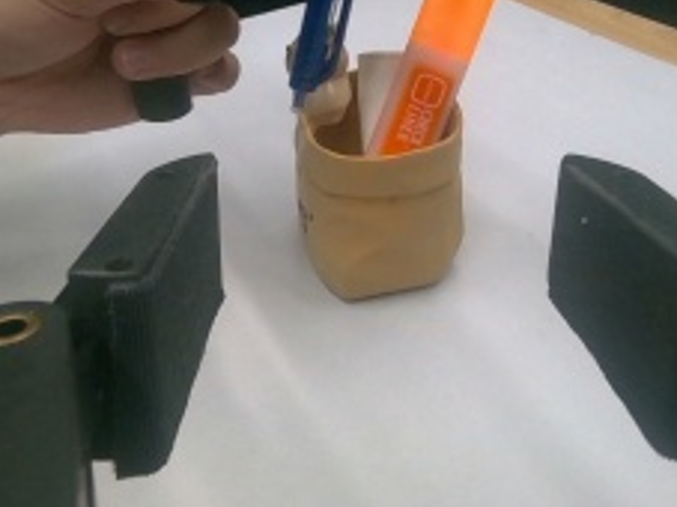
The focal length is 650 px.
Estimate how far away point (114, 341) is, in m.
0.07
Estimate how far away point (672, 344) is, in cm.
6.5
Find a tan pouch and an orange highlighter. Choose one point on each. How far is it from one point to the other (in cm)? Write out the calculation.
Tan pouch: at (380, 207), depth ≈ 25.1 cm
Orange highlighter: at (430, 64), depth ≈ 25.7 cm
Offset in the image plane ≈ 6.0 cm
Depth offset = 25.7 − 25.1 = 0.6 cm
Total distance = √(offset in the image plane² + depth offset²) = √(6.0² + 0.6²) = 6.0 cm
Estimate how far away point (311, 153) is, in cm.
25.1
